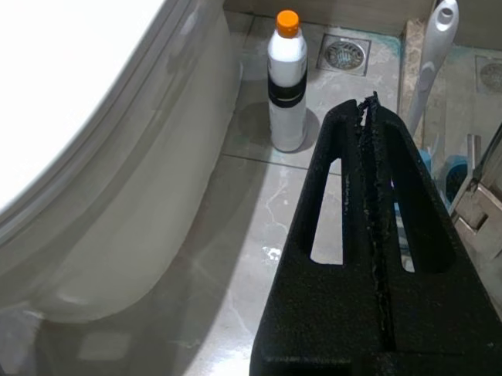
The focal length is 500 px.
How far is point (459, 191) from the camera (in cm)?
51.7
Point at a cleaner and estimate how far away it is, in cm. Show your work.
Pixel: (286, 84)
Endpoints: (268, 81), (306, 81)
Size in pixels = 306 - 268 = 38 px
Real size ~ 5.7 cm
Distance = focal length * real size / size in pixels = 500 * 5.7 / 38 = 75.0 cm
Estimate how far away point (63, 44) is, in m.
0.409
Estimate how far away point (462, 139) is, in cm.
57.3
